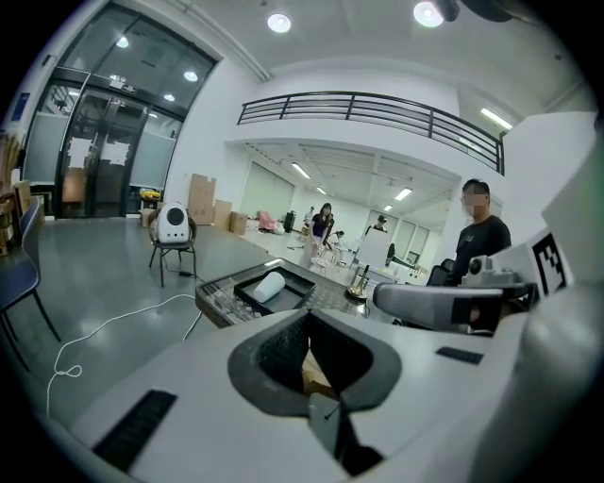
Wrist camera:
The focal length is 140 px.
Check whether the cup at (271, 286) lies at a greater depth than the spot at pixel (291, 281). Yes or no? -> no
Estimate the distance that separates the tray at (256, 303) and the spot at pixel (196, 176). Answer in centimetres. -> approximately 377.2 centimetres
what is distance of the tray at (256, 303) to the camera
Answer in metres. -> approximately 0.439 metres
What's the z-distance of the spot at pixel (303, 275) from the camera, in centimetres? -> approximately 83.3 centimetres
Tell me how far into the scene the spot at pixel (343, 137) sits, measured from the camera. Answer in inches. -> approximately 82.0 inches
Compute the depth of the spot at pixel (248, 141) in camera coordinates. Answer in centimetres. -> approximately 312.2 centimetres
